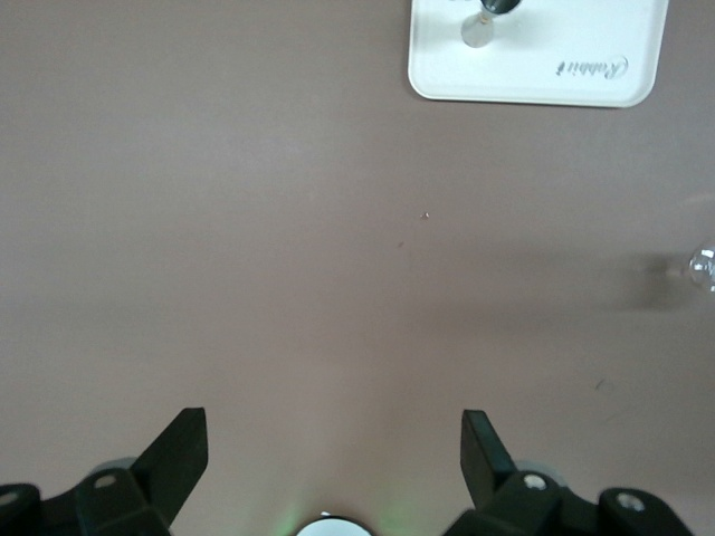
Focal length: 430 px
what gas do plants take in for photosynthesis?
carbon dioxide
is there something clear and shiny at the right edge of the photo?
yes, a clear, shiny rounded object is partly in view there.
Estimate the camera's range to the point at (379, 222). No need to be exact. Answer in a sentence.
The distance between the camera and the point at (379, 222) comes out to 60 cm.
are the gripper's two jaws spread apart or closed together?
they're spread apart.
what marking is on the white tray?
dark script lettering that looks like "rabbit"
